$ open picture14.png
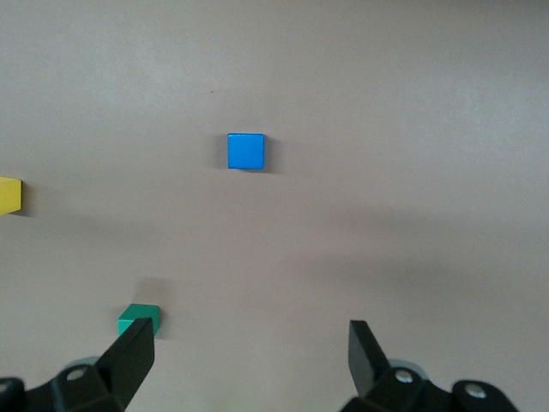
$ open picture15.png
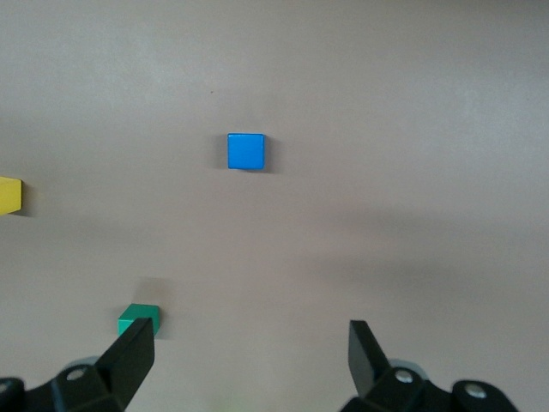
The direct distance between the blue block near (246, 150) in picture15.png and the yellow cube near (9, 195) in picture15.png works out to 37.8 centimetres.
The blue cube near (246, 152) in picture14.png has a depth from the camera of 46.5 centimetres.
